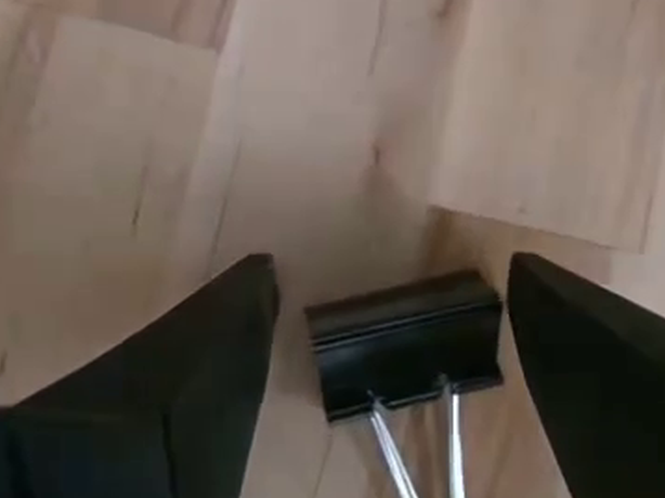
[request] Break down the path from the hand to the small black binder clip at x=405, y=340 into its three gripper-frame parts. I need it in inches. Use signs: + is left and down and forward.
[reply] (+0.0, +0.3, -0.4)
